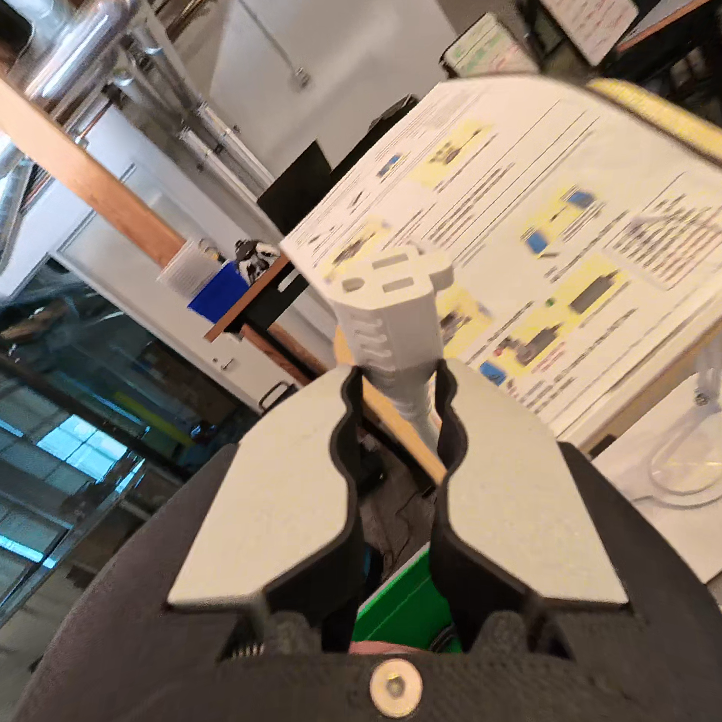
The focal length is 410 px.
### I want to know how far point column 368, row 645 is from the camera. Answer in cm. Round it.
Approximately 39 centimeters.

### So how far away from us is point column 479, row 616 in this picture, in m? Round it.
Approximately 0.07 meters.

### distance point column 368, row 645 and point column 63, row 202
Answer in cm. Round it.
Approximately 405 centimeters.

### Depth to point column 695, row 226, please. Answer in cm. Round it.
Approximately 29 centimeters.

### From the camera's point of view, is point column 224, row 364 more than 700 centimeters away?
No.

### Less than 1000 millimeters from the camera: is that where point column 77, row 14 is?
No.

